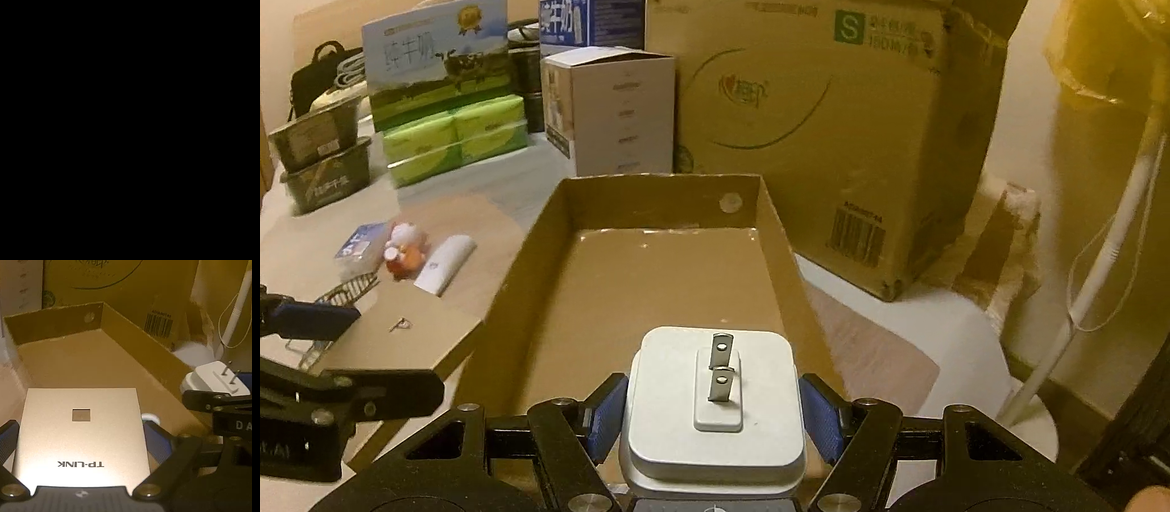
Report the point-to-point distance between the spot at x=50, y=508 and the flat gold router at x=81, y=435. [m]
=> ~0.081m
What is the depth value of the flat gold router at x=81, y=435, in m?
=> ~0.134m
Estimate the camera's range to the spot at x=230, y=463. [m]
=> ~0.076m
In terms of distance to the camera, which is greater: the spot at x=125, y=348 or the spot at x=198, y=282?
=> The spot at x=198, y=282
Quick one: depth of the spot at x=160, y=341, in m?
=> ~0.482m
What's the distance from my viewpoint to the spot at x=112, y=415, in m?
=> ~0.147m
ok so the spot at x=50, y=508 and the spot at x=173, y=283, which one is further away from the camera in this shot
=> The spot at x=173, y=283
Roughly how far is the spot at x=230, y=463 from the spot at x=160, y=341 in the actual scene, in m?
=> ~0.425m
